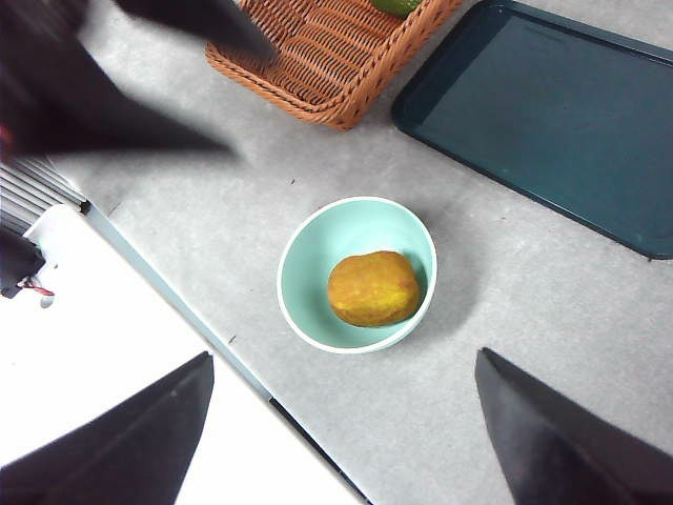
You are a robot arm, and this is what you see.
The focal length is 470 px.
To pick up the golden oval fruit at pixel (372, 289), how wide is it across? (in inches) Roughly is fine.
Maybe 3 in.
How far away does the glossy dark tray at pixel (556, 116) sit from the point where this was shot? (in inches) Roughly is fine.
Roughly 15 in from the viewpoint.
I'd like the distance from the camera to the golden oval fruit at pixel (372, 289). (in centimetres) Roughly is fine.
The depth is 34 cm.
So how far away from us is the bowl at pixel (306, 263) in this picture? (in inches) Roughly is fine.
About 15 in from the camera.
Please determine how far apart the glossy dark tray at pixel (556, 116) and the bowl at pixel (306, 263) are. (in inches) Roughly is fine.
About 9 in.
